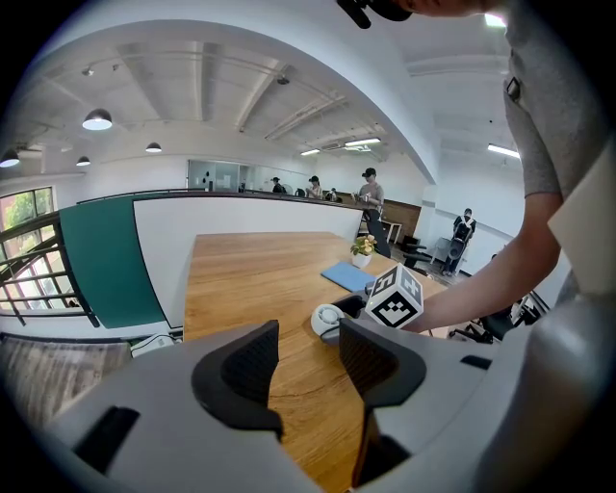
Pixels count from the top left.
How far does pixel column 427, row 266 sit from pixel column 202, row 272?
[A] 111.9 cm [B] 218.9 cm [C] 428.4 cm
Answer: C
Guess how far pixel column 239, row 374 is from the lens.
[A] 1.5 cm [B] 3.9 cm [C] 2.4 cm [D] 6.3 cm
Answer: D
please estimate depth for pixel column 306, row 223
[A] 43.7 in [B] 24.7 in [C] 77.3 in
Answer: A
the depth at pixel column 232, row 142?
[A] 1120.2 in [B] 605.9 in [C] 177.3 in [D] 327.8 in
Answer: C
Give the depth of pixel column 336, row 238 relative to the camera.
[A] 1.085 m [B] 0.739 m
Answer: A
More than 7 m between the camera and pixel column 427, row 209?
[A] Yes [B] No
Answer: B
